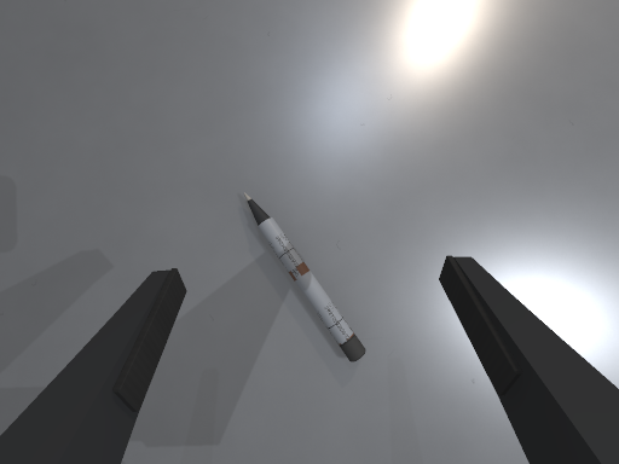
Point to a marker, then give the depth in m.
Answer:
(307, 284), 0.172 m

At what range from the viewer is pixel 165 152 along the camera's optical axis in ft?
0.658

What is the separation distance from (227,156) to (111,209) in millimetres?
85

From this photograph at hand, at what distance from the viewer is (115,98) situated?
208mm

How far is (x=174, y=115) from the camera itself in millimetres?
205

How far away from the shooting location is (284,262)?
0.176 meters

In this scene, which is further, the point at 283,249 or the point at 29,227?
the point at 29,227

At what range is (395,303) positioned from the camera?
0.180m

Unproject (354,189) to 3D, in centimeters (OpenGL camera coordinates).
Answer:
(3.0, 2.8, -19.2)

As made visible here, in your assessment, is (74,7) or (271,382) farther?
(74,7)

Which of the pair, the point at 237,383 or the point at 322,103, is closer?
the point at 237,383

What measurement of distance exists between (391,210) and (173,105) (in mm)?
166

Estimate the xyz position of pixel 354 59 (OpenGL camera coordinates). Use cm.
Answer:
(3.2, 12.1, -20.6)

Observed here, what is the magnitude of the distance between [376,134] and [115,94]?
0.609 ft

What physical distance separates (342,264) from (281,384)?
0.081m

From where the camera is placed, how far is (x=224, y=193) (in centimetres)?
19.4

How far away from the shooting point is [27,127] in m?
0.207

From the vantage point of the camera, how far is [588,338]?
0.173 metres
